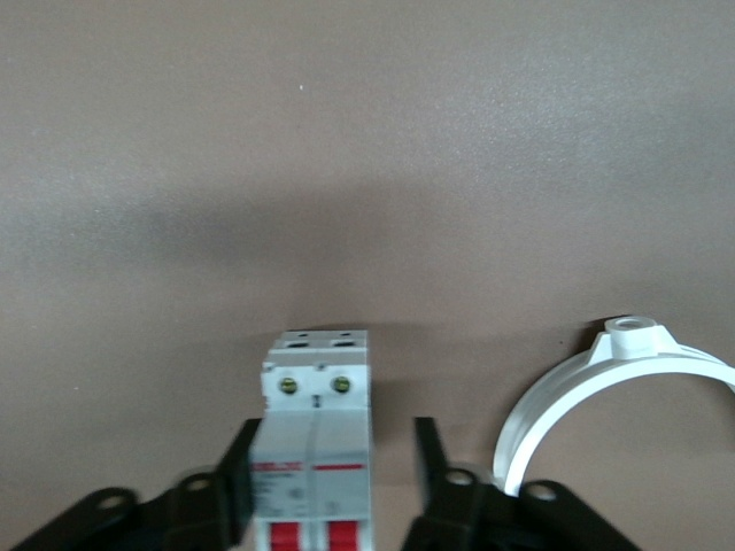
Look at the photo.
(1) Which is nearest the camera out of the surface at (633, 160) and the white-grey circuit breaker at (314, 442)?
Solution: the white-grey circuit breaker at (314, 442)
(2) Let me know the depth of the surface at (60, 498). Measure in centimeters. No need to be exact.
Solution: 21 centimeters
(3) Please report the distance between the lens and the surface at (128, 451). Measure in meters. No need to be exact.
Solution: 0.21 meters
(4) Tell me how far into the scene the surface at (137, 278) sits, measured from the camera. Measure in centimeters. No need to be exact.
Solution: 19 centimeters
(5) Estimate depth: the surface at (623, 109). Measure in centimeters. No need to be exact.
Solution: 17 centimeters
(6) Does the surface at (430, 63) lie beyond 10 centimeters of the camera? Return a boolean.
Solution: true
